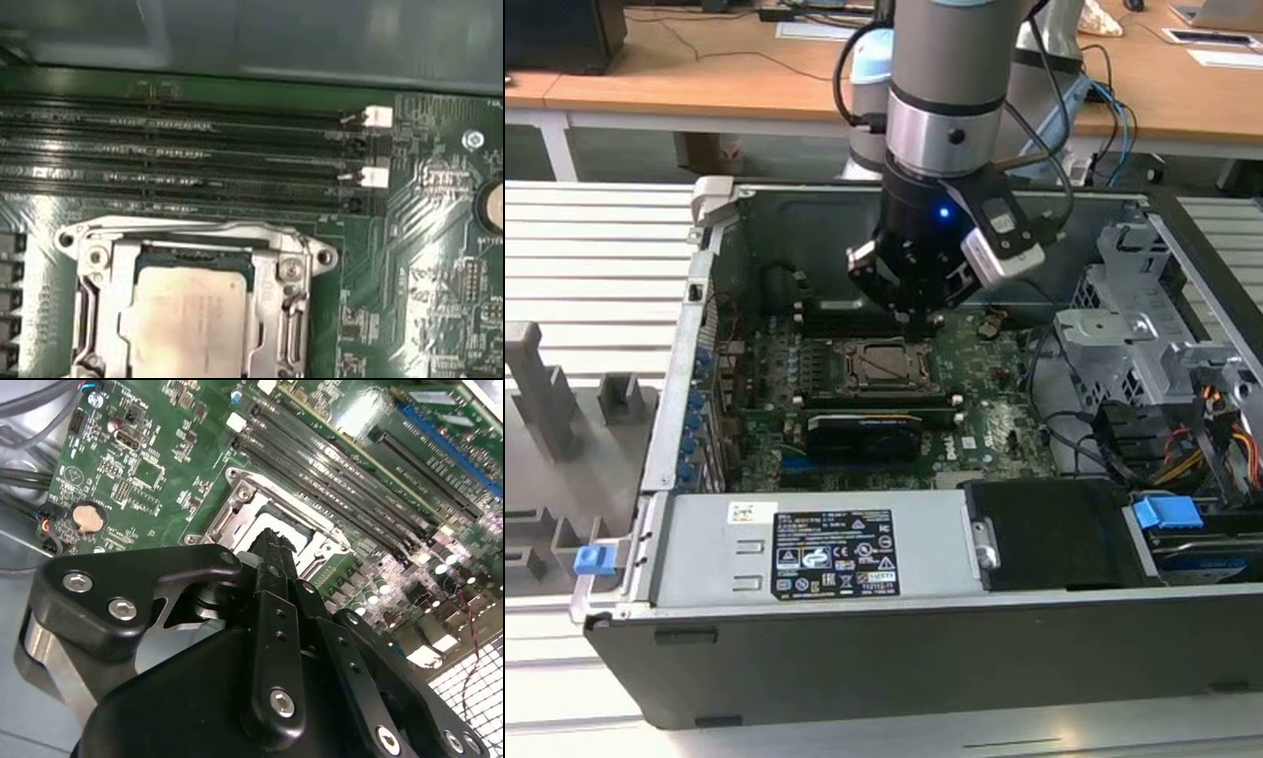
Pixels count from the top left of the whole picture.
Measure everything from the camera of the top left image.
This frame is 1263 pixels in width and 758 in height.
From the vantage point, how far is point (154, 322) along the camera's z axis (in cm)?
21.0

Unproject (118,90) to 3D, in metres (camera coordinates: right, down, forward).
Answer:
(-0.048, -0.036, 0.220)

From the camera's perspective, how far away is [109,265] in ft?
0.700

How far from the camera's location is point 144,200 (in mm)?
218

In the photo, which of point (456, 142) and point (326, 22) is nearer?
point (326, 22)

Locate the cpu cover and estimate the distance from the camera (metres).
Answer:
(295, 322), 0.215 metres

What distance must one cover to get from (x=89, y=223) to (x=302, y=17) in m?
0.106

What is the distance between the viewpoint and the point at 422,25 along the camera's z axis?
0.538 feet

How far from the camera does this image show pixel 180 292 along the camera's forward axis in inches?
8.30

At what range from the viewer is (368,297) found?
0.735 feet

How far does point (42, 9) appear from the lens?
0.173 m

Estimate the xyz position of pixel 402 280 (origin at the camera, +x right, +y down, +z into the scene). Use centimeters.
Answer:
(5.5, 3.3, 22.5)

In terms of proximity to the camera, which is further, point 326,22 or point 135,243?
point 135,243

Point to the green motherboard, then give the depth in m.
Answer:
(445, 292), 0.226 m

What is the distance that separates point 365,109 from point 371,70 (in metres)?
0.014

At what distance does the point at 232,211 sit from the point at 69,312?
0.227 ft

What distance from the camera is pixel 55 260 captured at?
0.707ft

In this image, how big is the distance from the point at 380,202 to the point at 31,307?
13.1cm

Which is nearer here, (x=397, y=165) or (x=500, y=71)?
(x=500, y=71)
